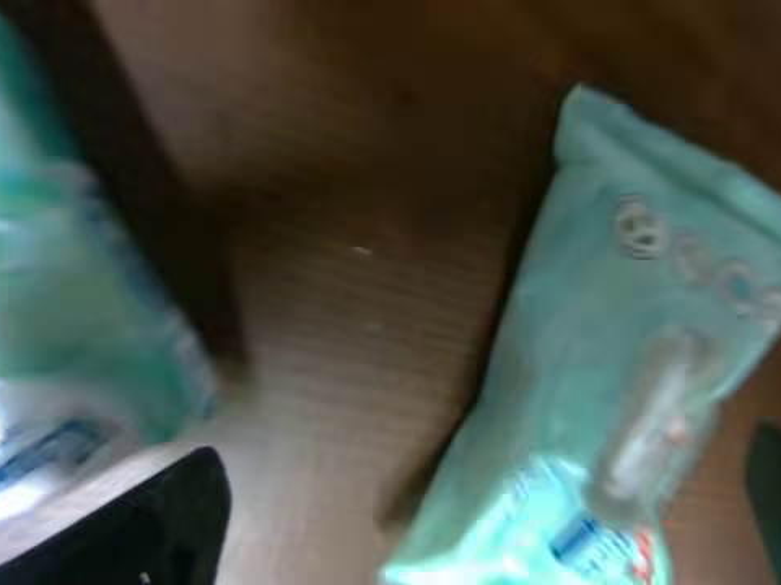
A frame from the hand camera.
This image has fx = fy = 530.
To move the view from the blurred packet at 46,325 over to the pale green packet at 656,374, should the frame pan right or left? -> right
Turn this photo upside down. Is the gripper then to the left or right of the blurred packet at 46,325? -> left
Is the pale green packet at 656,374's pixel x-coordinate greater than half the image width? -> yes
